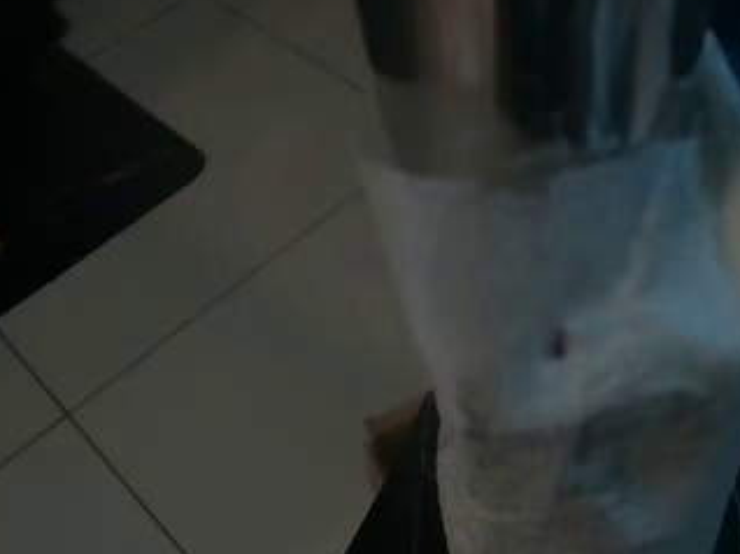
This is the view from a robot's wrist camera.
Prompt: What's the camera depth reading for the spot at pixel [503, 548]? Answer in a sentence.
Response: The spot at pixel [503, 548] has a depth from the camera of 59 millimeters.

Prompt: What distance separates the spot at pixel [622, 550] from the camera? Answer in a sentence.
Response: The camera is separated from the spot at pixel [622, 550] by 57 millimeters.

Prompt: I want to know how far the spot at pixel [471, 224] is from the camera. Answer in a sentence.
Response: The depth of the spot at pixel [471, 224] is 68 millimeters.

Prompt: At what distance from the camera does the spot at pixel [466, 247] appear? Answer in a sentence.
Response: From the viewpoint of this photo, the spot at pixel [466, 247] is 68 millimeters away.

